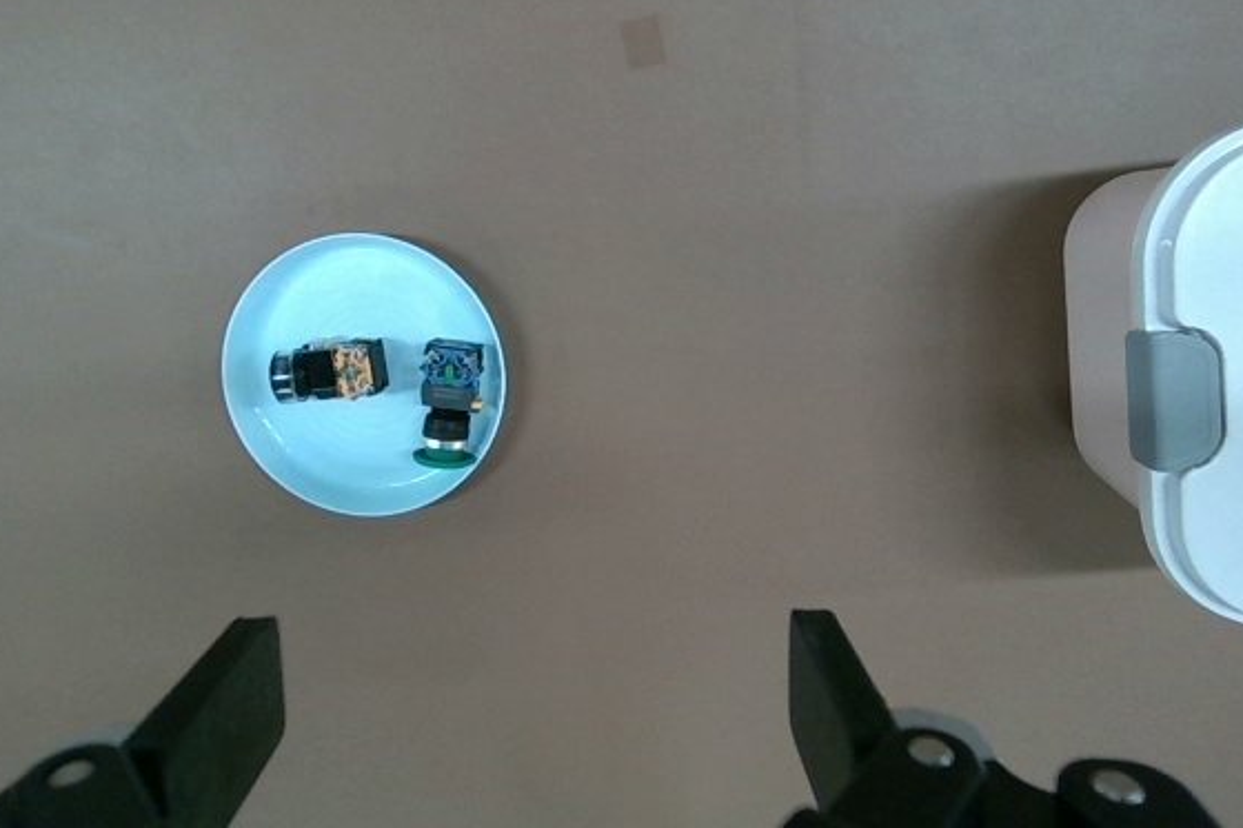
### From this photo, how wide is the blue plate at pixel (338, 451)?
18.5 centimetres wide.

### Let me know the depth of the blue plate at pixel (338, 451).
Roughly 57.2 centimetres.

